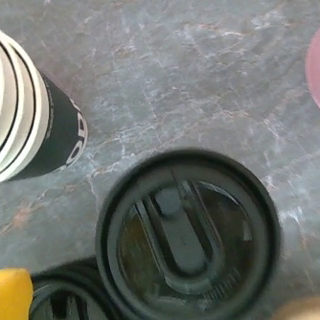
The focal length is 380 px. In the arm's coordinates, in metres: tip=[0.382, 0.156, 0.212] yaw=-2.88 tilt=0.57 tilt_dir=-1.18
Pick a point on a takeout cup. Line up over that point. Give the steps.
Takeout cup: pixel (190, 240)
Going straight down, the gripper lands at: (215, 245)
Error right in the picture ≈ -0.012 m
Error up in the picture ≈ 0.002 m
Picture right, in the arm's axes = (cos(yaw), sin(yaw)) = (cos(-2.88), sin(-2.88)) = (-0.966, -0.259)
Picture up, in the arm's axes = (-sin(yaw), cos(yaw)) = (0.259, -0.966)
Move = error right × picture right + error up × picture up = -0.012 × (-0.966, -0.259) + 0.002 × (0.259, -0.966) = (0.012, 0.001) m
New position = tip + move = (0.382, 0.156) + (0.012, 0.001) = (0.394, 0.157) m
Distance to move = √(0.012² + 0.001²) = 0.012 m
Lined up before the move (within 0.02 m)? 0.012 < 0.02, so yes
